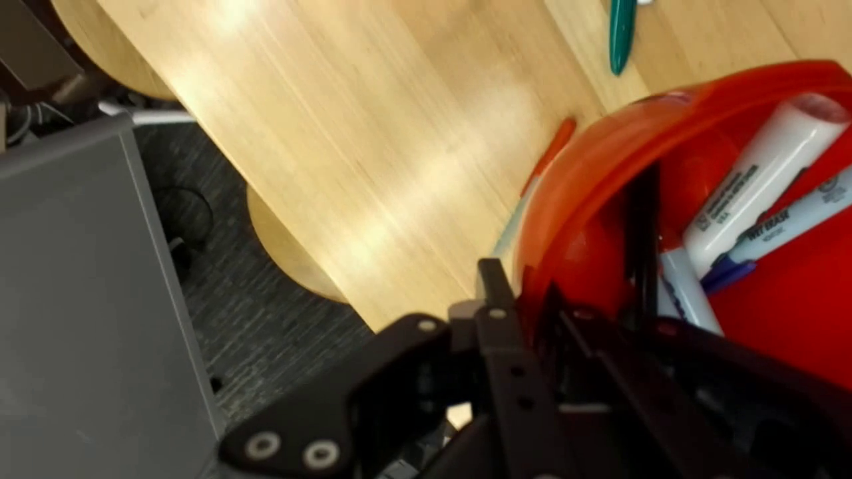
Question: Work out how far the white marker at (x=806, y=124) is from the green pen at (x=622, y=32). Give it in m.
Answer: I get 0.183 m.

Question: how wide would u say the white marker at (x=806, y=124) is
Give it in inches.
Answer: I'd estimate 0.6 in.

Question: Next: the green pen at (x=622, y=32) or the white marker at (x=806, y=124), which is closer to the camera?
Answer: That would be the white marker.

